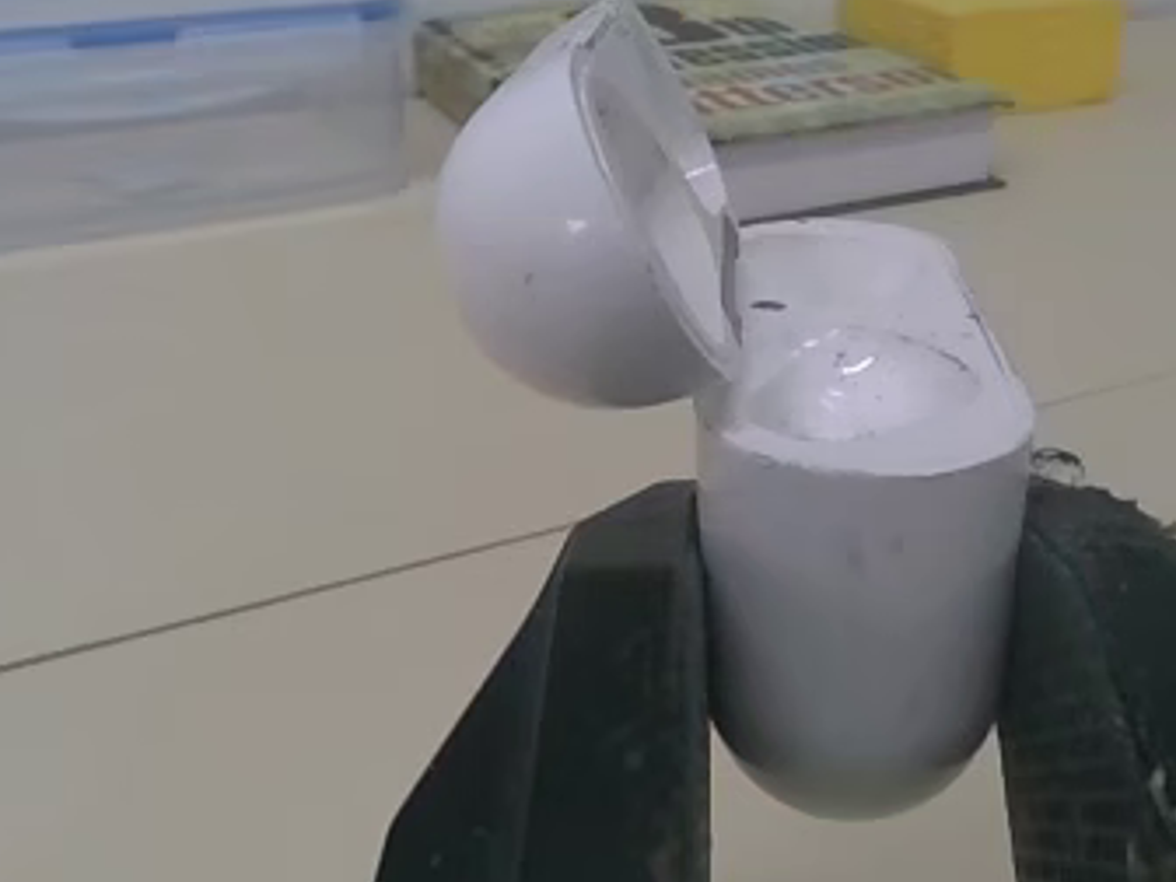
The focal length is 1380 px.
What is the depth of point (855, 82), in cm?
54.5
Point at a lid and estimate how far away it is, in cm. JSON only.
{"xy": [582, 201], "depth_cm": 7.3}
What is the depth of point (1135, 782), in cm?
6.4
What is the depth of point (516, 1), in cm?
67.8
